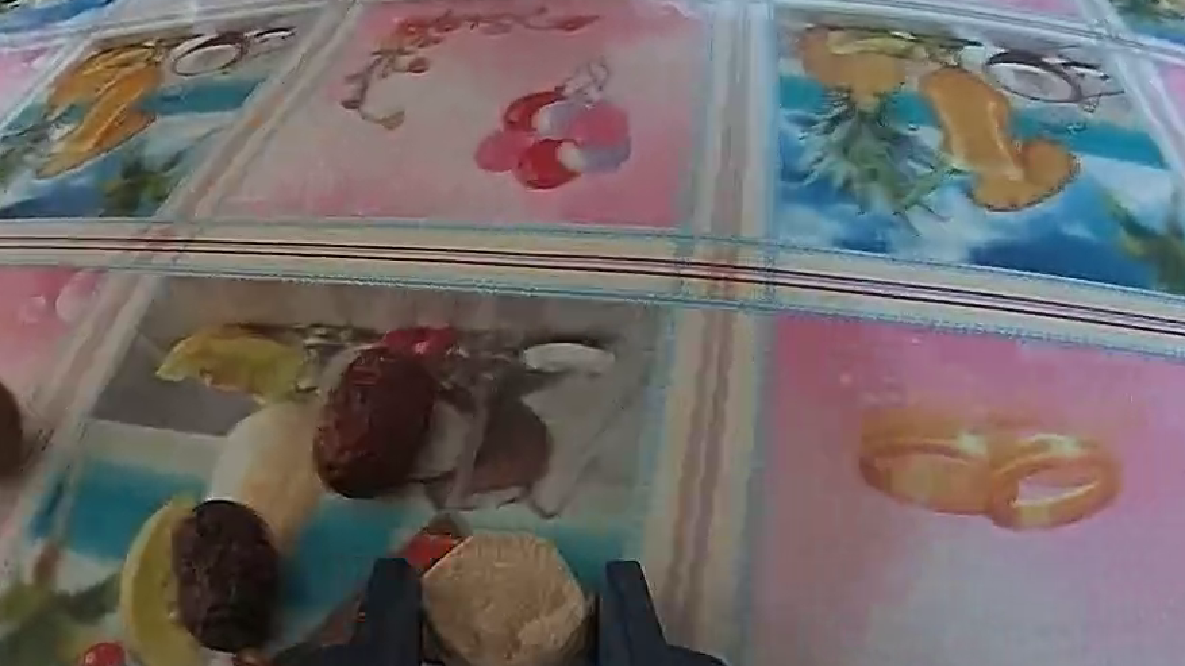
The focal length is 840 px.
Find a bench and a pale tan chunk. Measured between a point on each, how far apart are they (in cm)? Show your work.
Bench: at (1030, 404), depth: about 13.8 cm
Pale tan chunk: at (507, 620), depth: about 11.2 cm
Gap across the image: about 10.5 cm
Depth gap = 13.8 - 11.2 = 2.6 cm
Straight-line distance = sqrt(gap across the image^2 + depth gap^2) = sqrt(10.5^2 + 2.6^2) = 10.8 cm
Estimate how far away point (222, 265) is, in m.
0.197
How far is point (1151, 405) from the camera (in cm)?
13.2
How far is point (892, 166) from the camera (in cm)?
18.7
